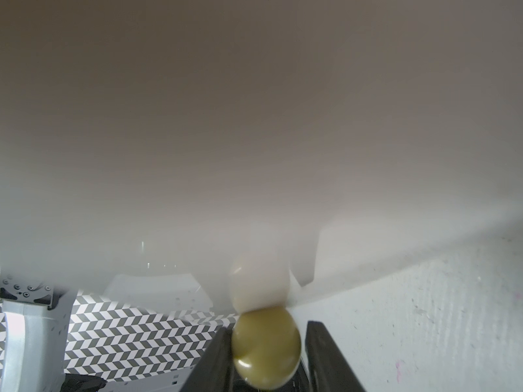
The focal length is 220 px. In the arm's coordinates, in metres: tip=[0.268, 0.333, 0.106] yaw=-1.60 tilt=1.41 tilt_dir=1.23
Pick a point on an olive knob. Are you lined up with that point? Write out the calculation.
Olive knob: at (265, 347)
Spot straight below the gripper: (453, 304)
Offset right in the picture ~ 0.020 m, after correcting for the viewing angle (in raw pixels, the point is left of the landing spot)
Offset up in the picture ~ 0.009 m, after correcting for the viewing angle (in raw pixels, the point is below the landing spot)
Picture right, in the arm's axes = (cos(yaw), sin(yaw)) = (cos(-1.60), sin(-1.60)) = (-0.029, -1.000)
Picture up, in the arm's axes = (-sin(yaw), cos(yaw)) = (1.000, -0.029)
Move = offset right * picture right + offset up * picture up = 0.020 * (-0.029, -1.000) + 0.009 * (1.000, -0.029) = (0.008, -0.020) m
New position = tip + move = (0.268, 0.333) + (0.008, -0.020) = (0.276, 0.313) m
Distance to move = sqrt(0.008**2 + (-0.020)**2) = 0.022 m
Lined up (within 0.02 m)? 0.022 >= 0.02, so no
